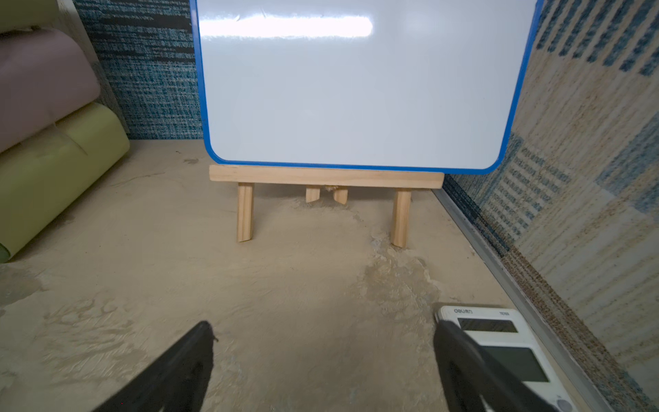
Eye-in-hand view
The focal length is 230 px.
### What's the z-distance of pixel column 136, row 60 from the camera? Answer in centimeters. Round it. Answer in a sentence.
Its depth is about 37 cm.

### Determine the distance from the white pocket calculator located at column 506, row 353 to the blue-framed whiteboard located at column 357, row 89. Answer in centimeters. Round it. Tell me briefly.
Roughly 25 cm.

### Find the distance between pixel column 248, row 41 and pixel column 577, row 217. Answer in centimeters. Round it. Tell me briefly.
35 cm or so.

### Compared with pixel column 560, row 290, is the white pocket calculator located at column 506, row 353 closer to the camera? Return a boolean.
True

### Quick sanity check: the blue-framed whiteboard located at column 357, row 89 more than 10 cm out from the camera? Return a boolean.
True

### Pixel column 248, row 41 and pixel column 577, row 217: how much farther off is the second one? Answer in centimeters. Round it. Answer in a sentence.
Depth difference is 4 cm.

